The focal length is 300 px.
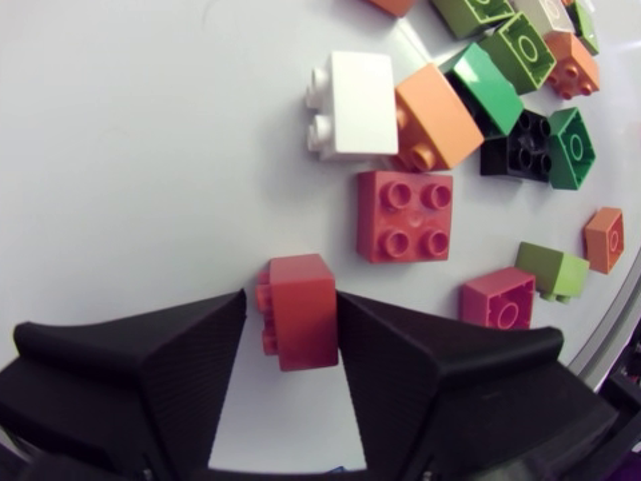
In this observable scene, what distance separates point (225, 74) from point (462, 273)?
13.4 centimetres

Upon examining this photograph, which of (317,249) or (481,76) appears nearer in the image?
(481,76)

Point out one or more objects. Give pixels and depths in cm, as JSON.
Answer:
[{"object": "small red brick", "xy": [301, 310], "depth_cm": 8.6}]

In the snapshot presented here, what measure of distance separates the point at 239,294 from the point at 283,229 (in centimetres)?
3.3

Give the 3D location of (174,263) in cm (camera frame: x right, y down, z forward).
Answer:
(-5.8, 1.0, 11.0)

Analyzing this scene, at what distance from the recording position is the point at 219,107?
10.2cm

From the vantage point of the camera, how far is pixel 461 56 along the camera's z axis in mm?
84

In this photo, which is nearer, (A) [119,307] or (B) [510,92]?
(B) [510,92]

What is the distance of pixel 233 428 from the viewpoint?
0.129 m

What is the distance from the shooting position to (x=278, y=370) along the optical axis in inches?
4.93

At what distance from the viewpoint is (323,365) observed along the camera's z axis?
3.54 inches

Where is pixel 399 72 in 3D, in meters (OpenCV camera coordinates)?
(0.035, -0.069, 0.110)

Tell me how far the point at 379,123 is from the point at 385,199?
0.084 feet

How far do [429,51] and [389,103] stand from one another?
0.060m

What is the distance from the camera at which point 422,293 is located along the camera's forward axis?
0.129 meters

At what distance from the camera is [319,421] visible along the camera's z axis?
134 millimetres

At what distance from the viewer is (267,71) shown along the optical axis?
103 millimetres
